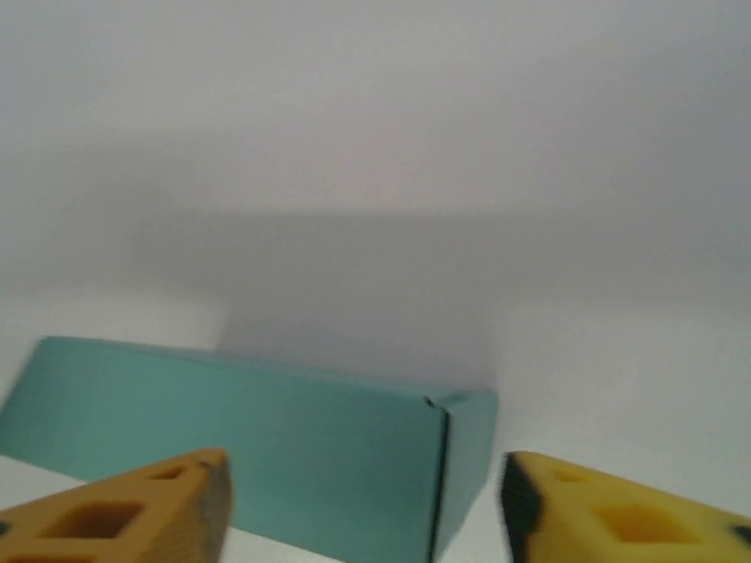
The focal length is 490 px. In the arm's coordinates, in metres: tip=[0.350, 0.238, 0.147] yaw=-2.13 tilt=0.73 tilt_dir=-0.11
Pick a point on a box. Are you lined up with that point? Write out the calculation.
Box: pixel (363, 473)
Where the gripper would land, going straight down: (410, 459)
Offset right in the picture ≈ -0.013 m
Offset up in the picture ≈ -0.004 m
Picture right, in the arm's axes = (cos(yaw), sin(yaw)) = (cos(-2.13), sin(-2.13)) = (-0.531, -0.848)
Picture up, in the arm's axes = (-sin(yaw), cos(yaw)) = (0.848, -0.531)
Move = offset right × picture right + offset up × picture up = -0.013 × (-0.531, -0.848) + (-0.004) × (0.848, -0.531) = (0.004, 0.013) m
New position = tip + move = (0.350, 0.238) + (0.004, 0.013) = (0.354, 0.251) m
Length of the move = √(0.004² + 0.013²) = 0.014 m
Lined up (within 0.02 m)? 0.014 < 0.02, so yes
